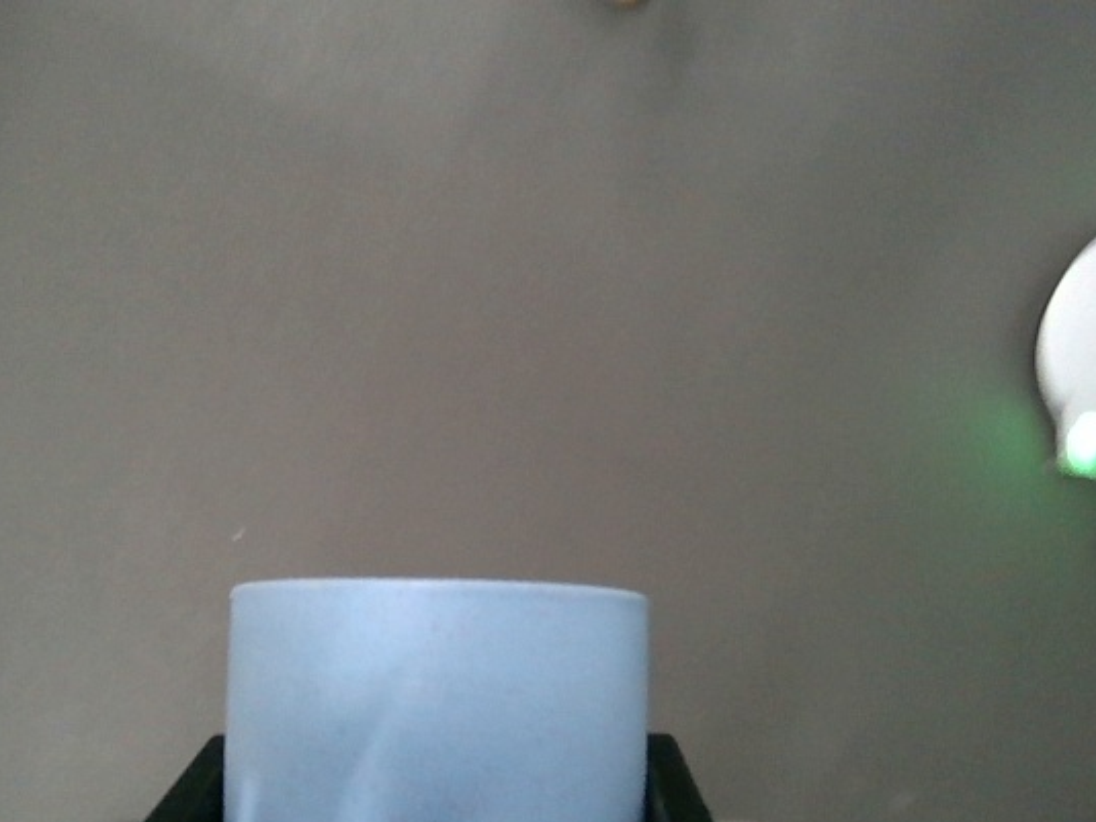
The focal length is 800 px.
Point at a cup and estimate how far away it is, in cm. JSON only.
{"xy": [435, 769], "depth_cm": 10.3}
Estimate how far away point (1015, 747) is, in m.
0.58
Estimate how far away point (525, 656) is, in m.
0.11
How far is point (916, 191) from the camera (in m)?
0.50
